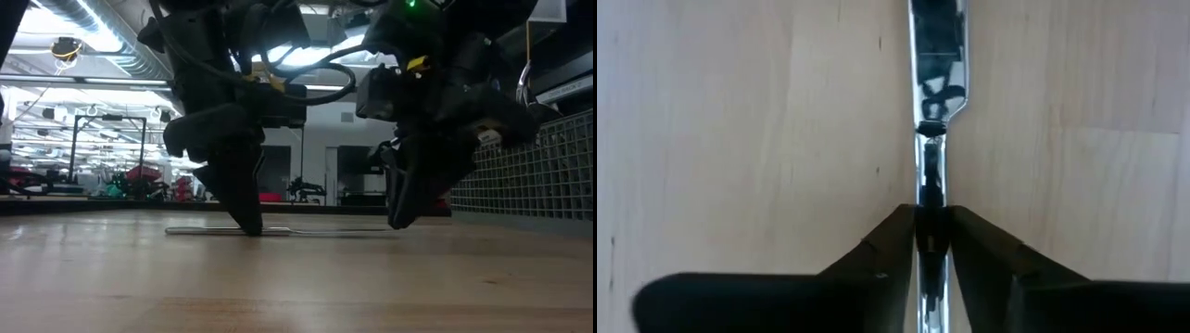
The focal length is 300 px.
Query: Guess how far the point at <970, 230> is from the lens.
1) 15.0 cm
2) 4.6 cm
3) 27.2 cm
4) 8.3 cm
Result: 4
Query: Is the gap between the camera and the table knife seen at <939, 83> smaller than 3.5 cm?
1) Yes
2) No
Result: 2
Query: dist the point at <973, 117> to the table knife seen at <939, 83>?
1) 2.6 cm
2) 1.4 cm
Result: 2
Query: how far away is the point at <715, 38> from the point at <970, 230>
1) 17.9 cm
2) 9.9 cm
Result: 2
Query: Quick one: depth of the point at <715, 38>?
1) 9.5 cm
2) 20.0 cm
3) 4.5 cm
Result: 1
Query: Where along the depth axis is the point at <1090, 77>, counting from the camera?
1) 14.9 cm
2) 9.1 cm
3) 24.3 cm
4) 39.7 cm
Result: 2
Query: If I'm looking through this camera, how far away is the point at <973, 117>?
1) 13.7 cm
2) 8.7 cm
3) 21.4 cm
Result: 2
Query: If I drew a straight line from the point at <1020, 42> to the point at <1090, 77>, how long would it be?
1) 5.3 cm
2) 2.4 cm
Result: 2
